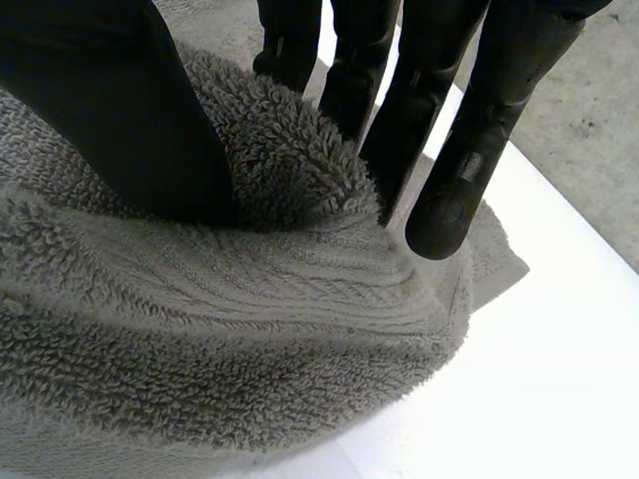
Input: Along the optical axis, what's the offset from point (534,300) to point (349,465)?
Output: -167 millimetres
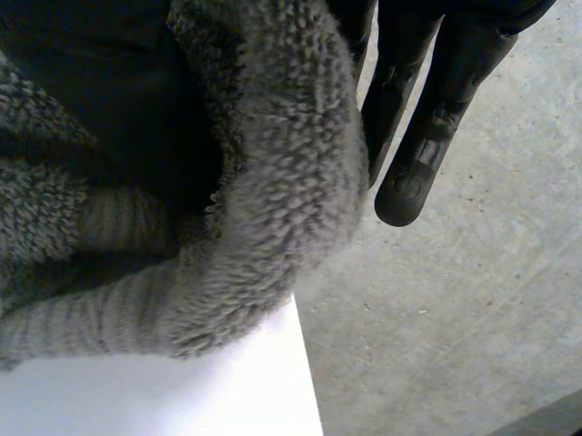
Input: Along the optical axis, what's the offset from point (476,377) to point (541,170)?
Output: -208 millimetres
